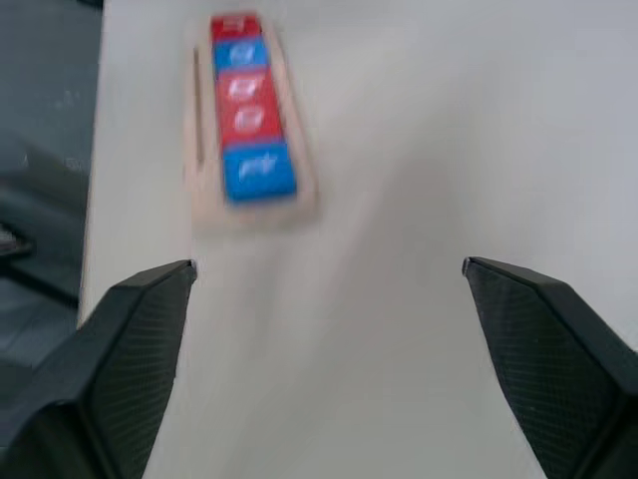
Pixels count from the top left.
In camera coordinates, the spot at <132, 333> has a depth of 0.065 m.
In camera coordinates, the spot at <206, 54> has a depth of 0.221 m.
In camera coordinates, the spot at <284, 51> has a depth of 0.232 m.
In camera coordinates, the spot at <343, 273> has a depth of 0.162 m.
